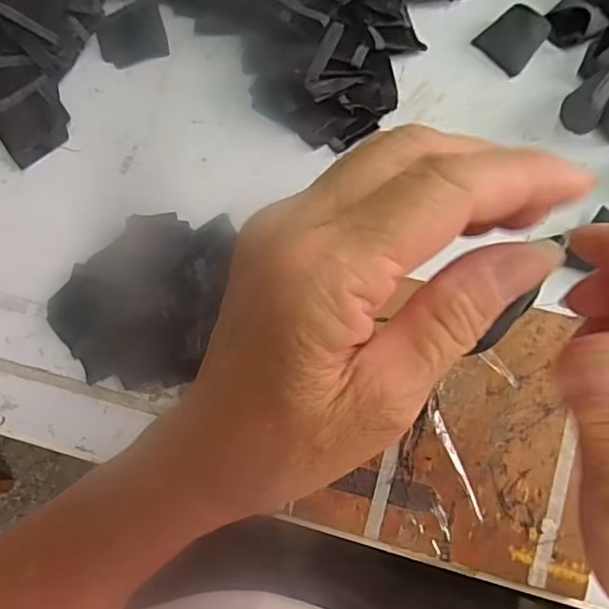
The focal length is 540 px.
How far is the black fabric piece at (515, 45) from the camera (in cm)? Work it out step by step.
Opposite edges: (535, 10), (491, 62)
Physical span ≈ 5.0 cm
Span in the image = √((535 - 491)² + (62 - 10)²) = 68 px
Depth = focal length × physical span / span in the image = 540 × 5.0 / 68 = 39.7 cm
